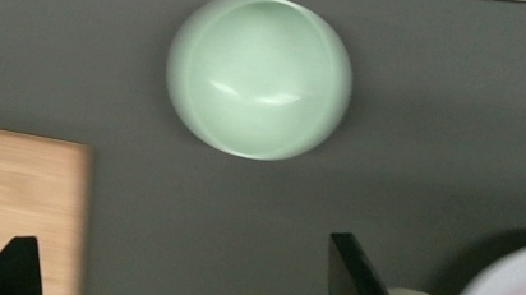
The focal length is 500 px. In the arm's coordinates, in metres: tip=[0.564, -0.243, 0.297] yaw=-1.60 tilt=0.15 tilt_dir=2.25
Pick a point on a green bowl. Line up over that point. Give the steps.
Green bowl: at (259, 74)
Where the gripper would land: (242, 89)
Gap right in the image ≈ 0.016 m
Gap up in the image ≈ 0.013 m
Image right, in the arm's axes = (cos(yaw), sin(yaw)) = (cos(-1.60), sin(-1.60)) = (-0.029, -1.000)
Image up, in the arm's axes = (-sin(yaw), cos(yaw)) = (1.000, -0.029)
Move = gap right · image right + gap up · image up = 0.016 · (-0.029, -1.000) + 0.013 · (1.000, -0.029) = (0.013, -0.016) m
Goal = tip + move = (0.564, -0.243) + (0.013, -0.016) = (0.577, -0.259) m
Distance to move = √(0.013² + (-0.016)²) = 0.021 m
Already lined up (within 0.02 m)? 0.021 ≥ 0.02, so no
